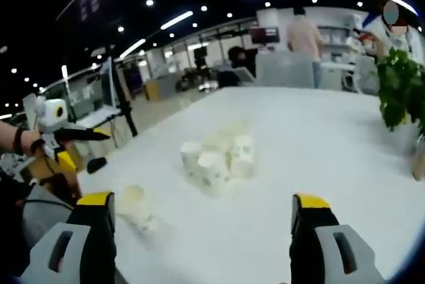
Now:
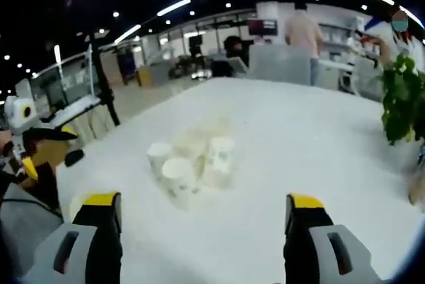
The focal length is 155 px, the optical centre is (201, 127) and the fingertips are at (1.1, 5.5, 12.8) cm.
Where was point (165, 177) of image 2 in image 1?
[201, 166]
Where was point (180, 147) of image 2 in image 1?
[209, 145]
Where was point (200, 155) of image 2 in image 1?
[226, 152]
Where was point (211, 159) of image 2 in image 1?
[237, 153]
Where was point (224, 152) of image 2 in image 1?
[247, 146]
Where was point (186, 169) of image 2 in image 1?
[218, 159]
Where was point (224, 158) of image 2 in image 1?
[248, 151]
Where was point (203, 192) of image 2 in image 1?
[231, 182]
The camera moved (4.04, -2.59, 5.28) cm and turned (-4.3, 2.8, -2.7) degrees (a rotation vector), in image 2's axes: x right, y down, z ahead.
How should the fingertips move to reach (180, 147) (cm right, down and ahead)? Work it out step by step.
Match in image 1: (209, 145)
Lens distortion: small
Without the rotation = (209, 145) rotated by (4.3, -2.8, 2.7) degrees = (201, 133)
Disparity in x = 201 - 180 = 21 px
Pixels from centre = 201 - 201 = 0 px
Depth = (focal length * move right - pixels from centre * move ahead) / disparity = (155 * 4.04 - 0 * 5.28) / 21 = (626.2 - 0) / 21 = 626.2 / 21 = 29.8 cm
Right of the camera = (x - centre x) * depth / focal length = (180 - 201) * 29.8 / 155 = -4.0 cm
Down from the camera = (y - centre y) * depth / focal length = (147 - 127) * 29.8 / 155 = 3.8 cm
From the fingertips = (right, down, depth) - fingertips = (-4.0, 3.8, 29.8) - (1.1, 5.5, 12.8) = (-5.1, -1.7, 17.0) cm
Between the fingers? no
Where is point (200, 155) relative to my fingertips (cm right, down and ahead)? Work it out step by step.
Match in image 1: (226, 152)
Lens distortion: too large to triangulate
Estimated depth ≈ 29.5 cm
Right of the camera = (x - centre x) * depth / focal length = (200 - 201) * 29.5 / 155 = -0.2 cm
Down from the camera = (y - centre y) * depth / focal length = (155 - 127) * 29.5 / 155 = 5.3 cm
From the fingertips = (right, down, depth) - fingertips = (-0.2, 5.3, 29.5) - (1.1, 5.5, 12.8) = (-1.3, -0.2, 16.7) cm
Between the fingers? no
